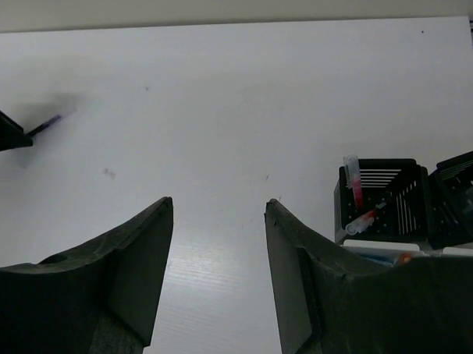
* **the black bin at pixel (460,218) approach depth from the gripper tips (meters):** 0.068
* **the black bin at pixel (460,218) L/R of the fingertips:** right
